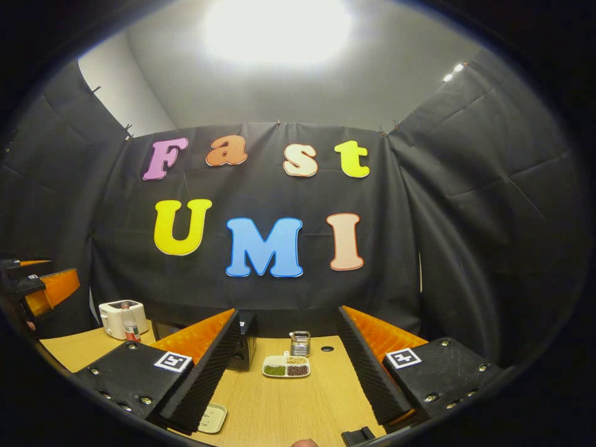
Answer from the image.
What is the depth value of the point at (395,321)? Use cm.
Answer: 75.7 centimetres
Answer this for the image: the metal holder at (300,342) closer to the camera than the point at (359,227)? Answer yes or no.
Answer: Yes
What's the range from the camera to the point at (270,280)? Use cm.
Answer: 77.7 centimetres
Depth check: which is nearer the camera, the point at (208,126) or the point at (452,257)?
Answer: The point at (452,257)
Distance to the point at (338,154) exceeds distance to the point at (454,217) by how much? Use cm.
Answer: 32.9 centimetres
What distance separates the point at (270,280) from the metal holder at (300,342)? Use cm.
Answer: 31.1 centimetres
